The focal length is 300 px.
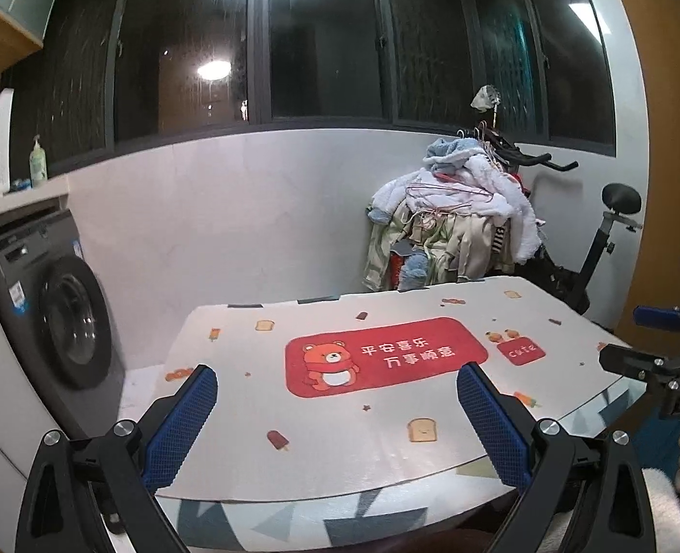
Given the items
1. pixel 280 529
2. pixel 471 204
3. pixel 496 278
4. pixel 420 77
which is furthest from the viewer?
pixel 420 77

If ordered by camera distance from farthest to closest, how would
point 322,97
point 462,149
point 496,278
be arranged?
point 322,97 → point 462,149 → point 496,278

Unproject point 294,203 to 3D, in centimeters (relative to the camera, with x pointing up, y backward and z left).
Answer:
(32.6, -129.6, 20.0)

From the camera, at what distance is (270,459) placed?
332 millimetres

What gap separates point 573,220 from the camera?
3.966 feet

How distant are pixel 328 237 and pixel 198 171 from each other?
677 millimetres

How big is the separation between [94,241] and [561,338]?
1.623 metres

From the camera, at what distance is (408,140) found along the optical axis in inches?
55.68

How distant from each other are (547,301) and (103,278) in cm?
164.7

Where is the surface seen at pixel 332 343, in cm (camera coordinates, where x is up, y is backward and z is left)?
(-13.3, -58.4, 1.5)

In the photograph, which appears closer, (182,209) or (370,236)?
(182,209)

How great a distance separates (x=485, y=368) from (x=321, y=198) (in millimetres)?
1068

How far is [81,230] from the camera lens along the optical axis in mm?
902

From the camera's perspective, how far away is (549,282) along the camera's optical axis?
1043 mm

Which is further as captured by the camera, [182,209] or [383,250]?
[383,250]

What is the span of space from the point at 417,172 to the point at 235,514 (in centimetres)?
149.1

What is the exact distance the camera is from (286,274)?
4.555 feet

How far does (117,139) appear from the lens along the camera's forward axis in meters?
0.979

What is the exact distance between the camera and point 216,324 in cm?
65.0

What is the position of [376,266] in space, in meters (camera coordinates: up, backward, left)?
(0.051, -1.442, -0.179)

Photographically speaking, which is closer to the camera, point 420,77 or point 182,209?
point 182,209

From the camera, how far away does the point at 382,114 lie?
1.521 meters

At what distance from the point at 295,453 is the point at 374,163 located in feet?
4.357
